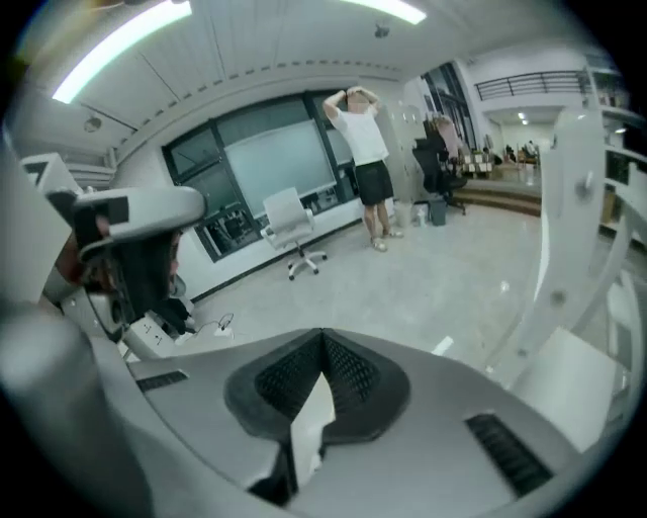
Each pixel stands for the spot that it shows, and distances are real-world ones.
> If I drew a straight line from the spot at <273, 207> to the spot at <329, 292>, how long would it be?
1.20 m
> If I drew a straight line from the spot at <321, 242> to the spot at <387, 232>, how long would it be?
1.04 m
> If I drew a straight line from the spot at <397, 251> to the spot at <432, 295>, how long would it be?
0.69 m
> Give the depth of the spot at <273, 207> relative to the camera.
1.74 m
